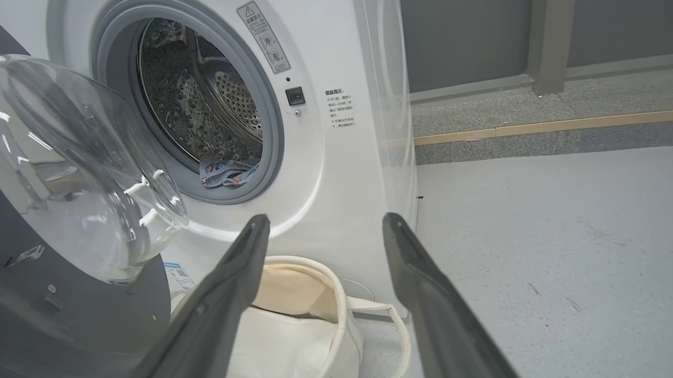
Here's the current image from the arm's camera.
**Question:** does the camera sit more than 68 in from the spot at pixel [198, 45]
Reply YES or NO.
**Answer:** NO

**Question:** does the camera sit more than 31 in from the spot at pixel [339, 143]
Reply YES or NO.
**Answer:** NO

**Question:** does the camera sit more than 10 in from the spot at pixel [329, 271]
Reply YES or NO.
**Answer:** YES

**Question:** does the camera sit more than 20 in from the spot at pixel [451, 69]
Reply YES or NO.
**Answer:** YES

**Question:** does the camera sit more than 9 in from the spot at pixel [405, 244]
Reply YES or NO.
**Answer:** NO

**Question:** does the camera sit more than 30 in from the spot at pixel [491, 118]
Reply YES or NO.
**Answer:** YES

